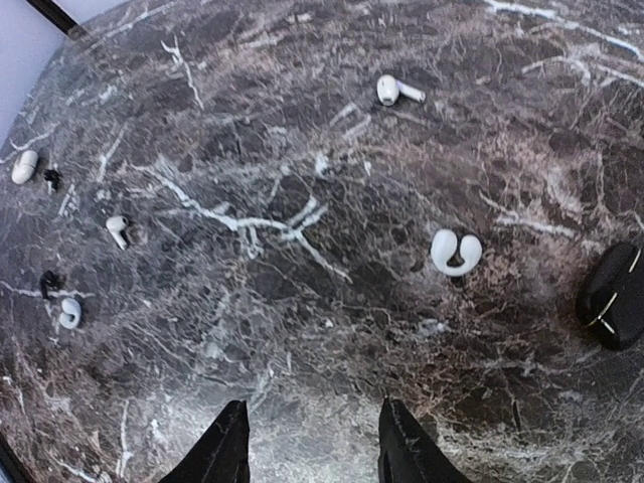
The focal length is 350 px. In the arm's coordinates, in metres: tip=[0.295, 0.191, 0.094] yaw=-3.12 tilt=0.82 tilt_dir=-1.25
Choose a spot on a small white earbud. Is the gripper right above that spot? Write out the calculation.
Small white earbud: at (72, 312)
Spot straight below the gripper: (363, 389)
Error right in the image ≈ -0.247 m
Error up in the image ≈ 0.042 m
Image right, in the arm's axes = (cos(yaw), sin(yaw)) = (cos(-3.12), sin(-3.12)) = (-1.000, -0.022)
Image up, in the arm's axes = (-sin(yaw), cos(yaw)) = (0.022, -1.000)
Move = error right · image right + error up · image up = -0.247 · (-1.000, -0.022) + 0.042 · (0.022, -1.000) = (0.248, -0.037) m
Target = tip + move = (0.295, 0.191) + (0.248, -0.037) = (0.543, 0.154) m
Distance to move = √(0.248² + (-0.037)²) = 0.251 m
Lined up (within 0.02 m)? 0.251 ≥ 0.02, so no
